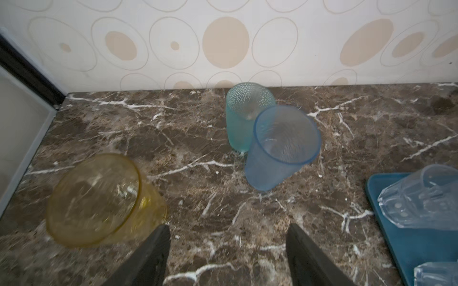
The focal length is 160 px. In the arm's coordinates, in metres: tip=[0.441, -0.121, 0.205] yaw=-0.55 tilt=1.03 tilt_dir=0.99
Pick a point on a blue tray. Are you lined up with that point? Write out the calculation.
Blue tray: at (417, 246)
Going straight down, the gripper lands at: (221, 243)
Gap right in the image ≈ 0.325 m
Gap up in the image ≈ -0.005 m
Image right, in the arm's axes = (cos(yaw), sin(yaw)) = (cos(-0.55), sin(-0.55)) = (0.853, -0.523)
Image up, in the arm's axes = (-sin(yaw), cos(yaw)) = (0.523, 0.853)
Move = gap right × image right + gap up × image up = 0.325 × (0.853, -0.523) + (-0.005) × (0.523, 0.853) = (0.275, -0.174) m
Target = tip + move = (0.441, -0.121) + (0.275, -0.174) = (0.716, -0.295) m
Distance to move = √(0.275² + (-0.174)²) = 0.325 m
Lined up (within 0.02 m)? 0.325 ≥ 0.02, so no
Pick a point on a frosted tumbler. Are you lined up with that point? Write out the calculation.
Frosted tumbler: at (248, 97)
Going straight down, the gripper lands at: (221, 243)
Gap right in the image ≈ 0.044 m
Gap up in the image ≈ 0.207 m
Image right, in the arm's axes = (cos(yaw), sin(yaw)) = (cos(-0.55), sin(-0.55)) = (0.853, -0.523)
Image up, in the arm's axes = (-sin(yaw), cos(yaw)) = (0.523, 0.853)
Move = gap right × image right + gap up × image up = 0.044 × (0.853, -0.523) + 0.207 × (0.523, 0.853) = (0.146, 0.154) m
Target = tip + move = (0.441, -0.121) + (0.146, 0.154) = (0.587, 0.033) m
Distance to move = √(0.146² + 0.154²) = 0.212 m
Lined up (within 0.02 m)? 0.212 ≥ 0.02, so no
